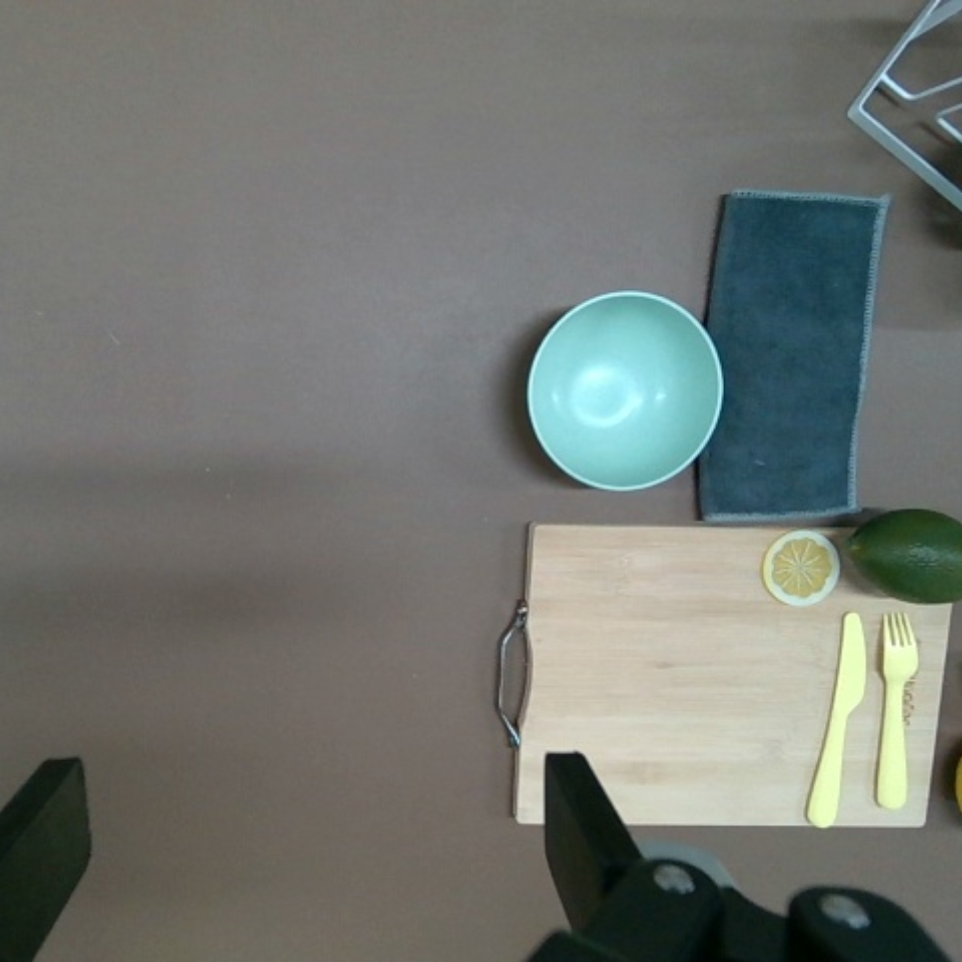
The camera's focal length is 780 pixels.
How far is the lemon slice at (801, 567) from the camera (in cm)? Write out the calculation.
True size ≈ 5.8 cm
Edge pixels: (774, 595), (829, 540)
Apparent size = √((829 − 774)² + (595 − 540)²) = 78 px
Distance from the camera = focal length × true size ÷ apparent size = 780 × 5.8 ÷ 78 = 58.0 cm
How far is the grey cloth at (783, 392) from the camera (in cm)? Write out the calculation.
True size ≈ 23.8 cm
Edge pixels: (771, 520), (804, 195)
Apparent size = √((804 − 771)² + (520 − 195)²) = 327 px
Distance from the camera = focal length × true size ÷ apparent size = 780 × 23.8 ÷ 327 = 56.8 cm
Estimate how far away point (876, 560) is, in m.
0.536
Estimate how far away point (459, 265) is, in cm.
55.8
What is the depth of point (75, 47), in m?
0.531
